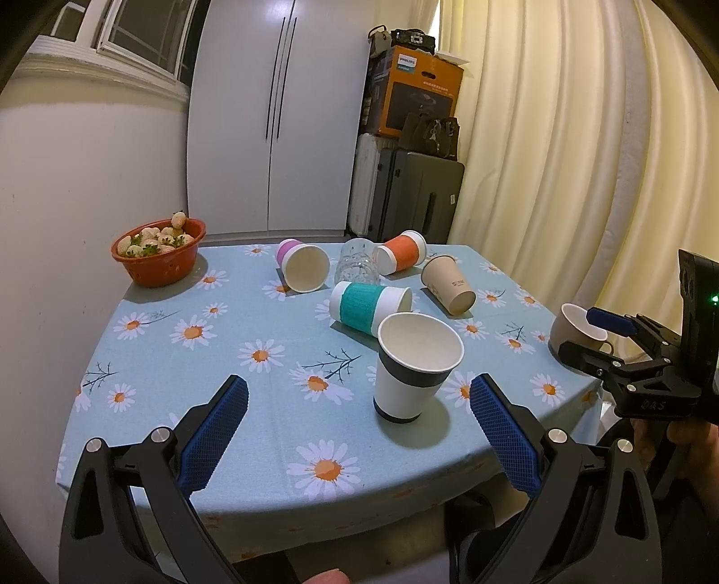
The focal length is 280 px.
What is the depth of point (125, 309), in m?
0.318
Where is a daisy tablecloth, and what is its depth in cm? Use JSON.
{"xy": [252, 328], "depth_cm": 34.2}
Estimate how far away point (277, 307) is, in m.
0.389
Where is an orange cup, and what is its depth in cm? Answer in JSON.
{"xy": [401, 257], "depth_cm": 49.7}
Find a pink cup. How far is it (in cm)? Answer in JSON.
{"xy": [302, 265], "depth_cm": 41.0}
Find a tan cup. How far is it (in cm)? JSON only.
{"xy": [450, 284], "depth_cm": 41.9}
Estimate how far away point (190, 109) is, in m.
1.048
